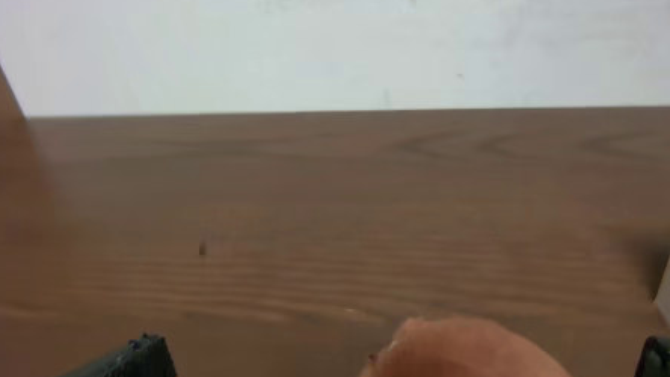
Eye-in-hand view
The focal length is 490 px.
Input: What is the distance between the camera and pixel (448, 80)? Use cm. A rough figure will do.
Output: Maybe 58 centimetres.
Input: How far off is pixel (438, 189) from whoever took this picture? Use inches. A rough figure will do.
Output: Around 18 inches.
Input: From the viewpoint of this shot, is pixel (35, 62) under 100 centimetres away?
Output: yep
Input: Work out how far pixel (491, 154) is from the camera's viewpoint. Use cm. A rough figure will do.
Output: It's 50 centimetres away.
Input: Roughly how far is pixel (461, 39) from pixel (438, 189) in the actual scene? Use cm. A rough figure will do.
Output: Estimated: 21 centimetres.
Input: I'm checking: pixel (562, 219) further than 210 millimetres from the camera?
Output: yep
